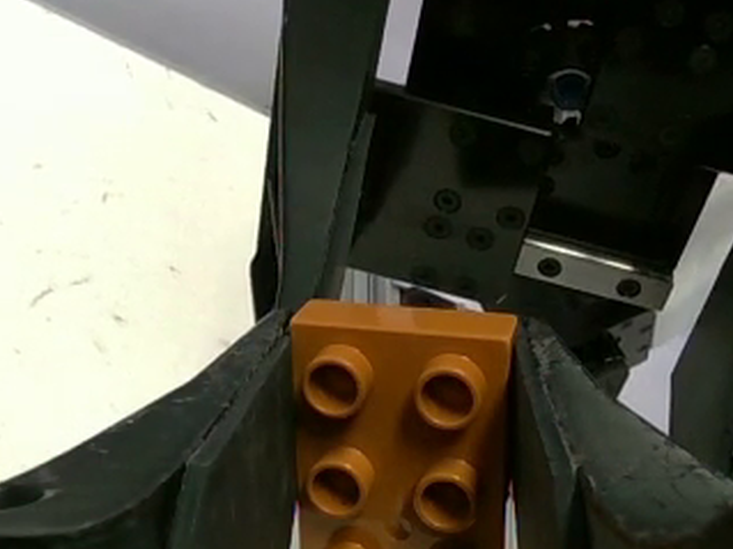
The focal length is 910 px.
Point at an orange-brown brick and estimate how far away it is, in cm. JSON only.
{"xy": [403, 387], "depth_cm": 12.7}
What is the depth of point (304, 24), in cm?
16.4
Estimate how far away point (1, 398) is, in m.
0.372
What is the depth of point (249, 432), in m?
0.104
